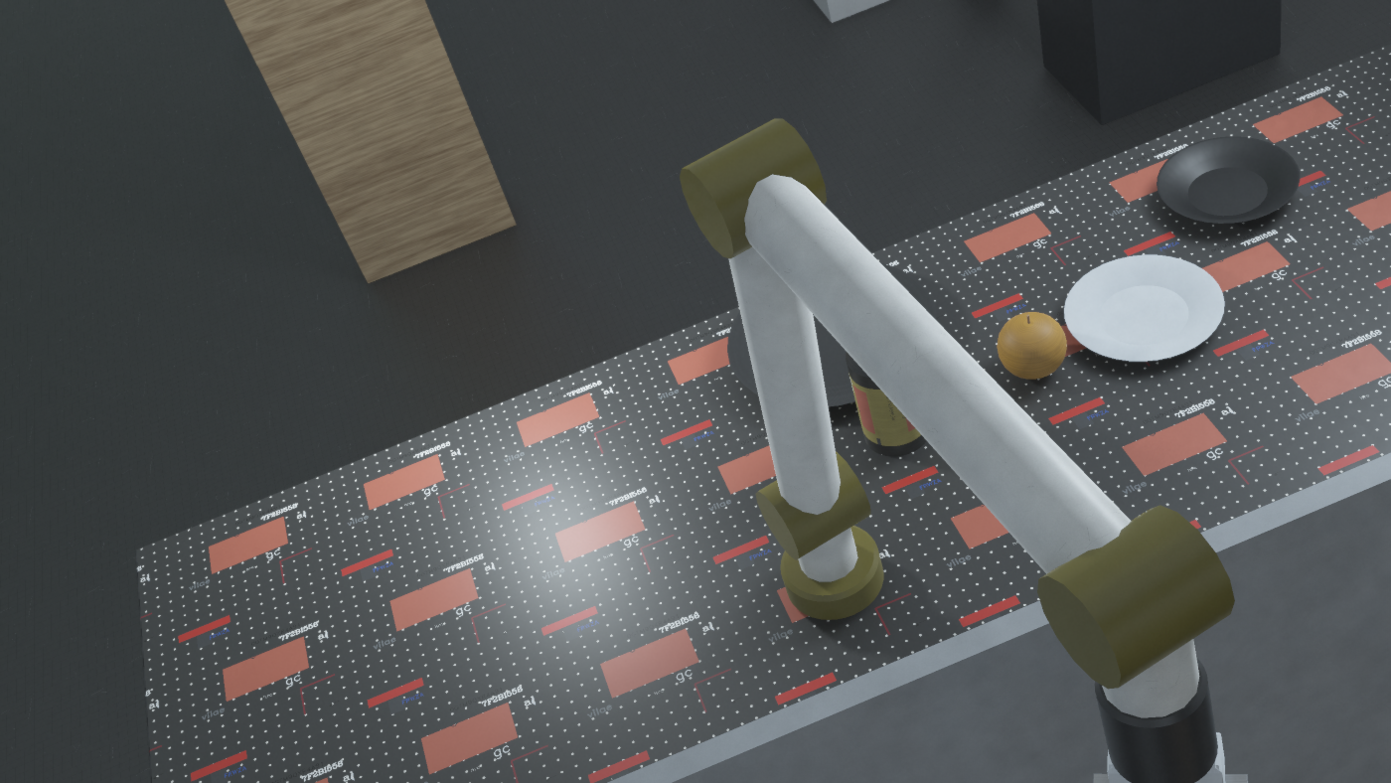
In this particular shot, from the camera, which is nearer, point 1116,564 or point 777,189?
point 1116,564

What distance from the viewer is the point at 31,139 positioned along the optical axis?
13.753ft

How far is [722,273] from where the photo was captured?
3145 millimetres

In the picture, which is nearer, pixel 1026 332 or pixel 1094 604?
pixel 1094 604

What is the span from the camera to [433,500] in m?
1.673

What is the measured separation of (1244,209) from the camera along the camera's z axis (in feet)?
5.527

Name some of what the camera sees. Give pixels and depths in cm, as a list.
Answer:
- plate [1228, 180]: 172.2 cm

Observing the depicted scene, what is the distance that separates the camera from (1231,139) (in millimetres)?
1742

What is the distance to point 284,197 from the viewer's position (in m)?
3.711

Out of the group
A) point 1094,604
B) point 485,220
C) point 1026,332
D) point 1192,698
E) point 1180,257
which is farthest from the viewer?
point 485,220

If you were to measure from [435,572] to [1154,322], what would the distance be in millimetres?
760

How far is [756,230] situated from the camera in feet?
3.444

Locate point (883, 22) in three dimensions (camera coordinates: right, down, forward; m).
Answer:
(0.427, -0.836, 3.629)

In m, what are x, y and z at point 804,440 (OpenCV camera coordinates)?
(0.087, 0.039, 1.278)

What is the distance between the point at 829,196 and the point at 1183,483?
72.82 inches

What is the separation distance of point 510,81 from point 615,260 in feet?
2.617

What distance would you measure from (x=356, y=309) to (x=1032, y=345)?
6.815 feet

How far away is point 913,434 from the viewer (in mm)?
1547
